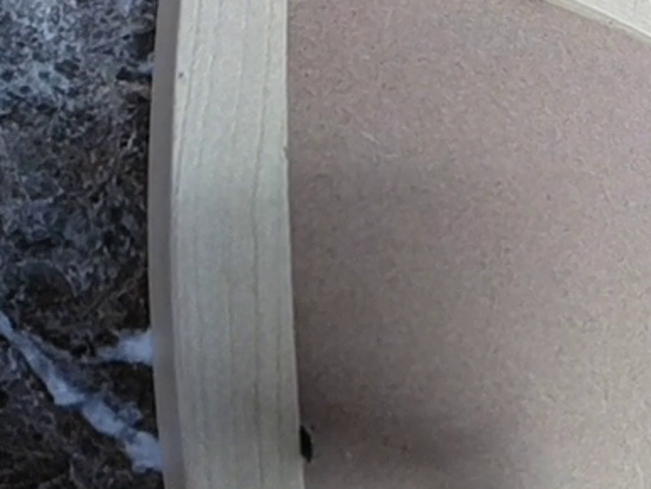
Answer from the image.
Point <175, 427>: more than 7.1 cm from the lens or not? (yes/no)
yes
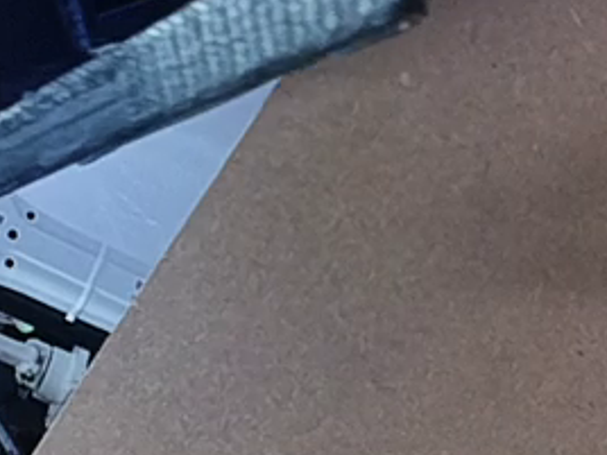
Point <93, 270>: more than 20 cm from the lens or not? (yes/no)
yes
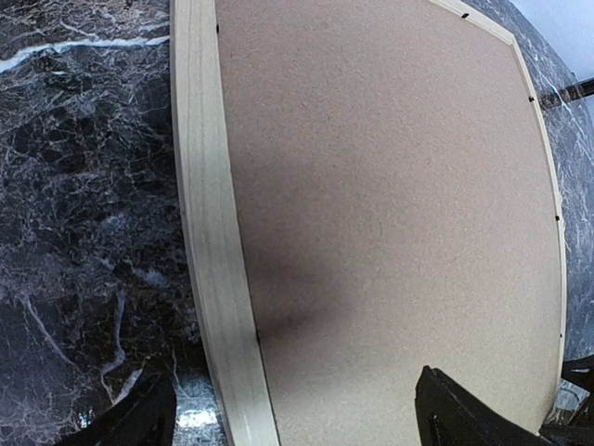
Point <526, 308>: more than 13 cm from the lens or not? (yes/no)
yes
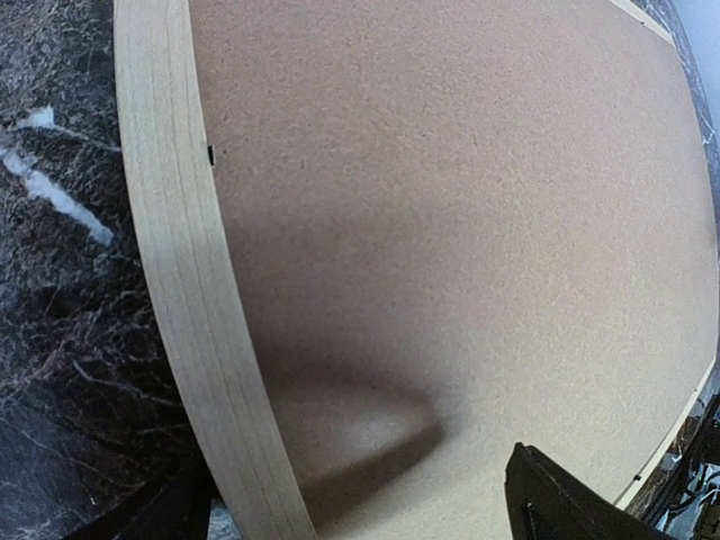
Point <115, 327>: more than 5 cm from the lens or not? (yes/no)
yes
